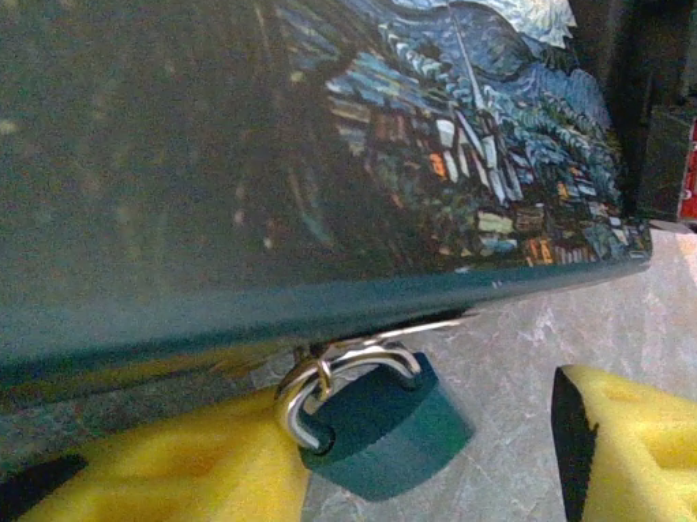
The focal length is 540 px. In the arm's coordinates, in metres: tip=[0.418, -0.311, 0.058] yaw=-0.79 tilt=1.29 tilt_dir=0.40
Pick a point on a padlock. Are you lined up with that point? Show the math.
Padlock: at (379, 436)
Going straight down, the gripper lands at: (432, 394)
Offset right in the image ≈ -0.014 m
Offset up in the image ≈ -0.010 m
Image right, in the arm's axes = (cos(yaw), sin(yaw)) = (cos(-0.79), sin(-0.79)) = (0.704, -0.710)
Image up, in the arm's axes = (-sin(yaw), cos(yaw)) = (0.710, 0.704)
Move = offset right × image right + offset up × image up = -0.014 × (0.704, -0.710) + (-0.010) × (0.710, 0.704) = (-0.017, 0.003) m
Target = tip + move = (0.418, -0.311) + (-0.017, 0.003) = (0.401, -0.308) m
Length of the move = √((-0.017)² + 0.003²) = 0.017 m
Lined up (within 0.02 m)? 0.017 < 0.02, so yes
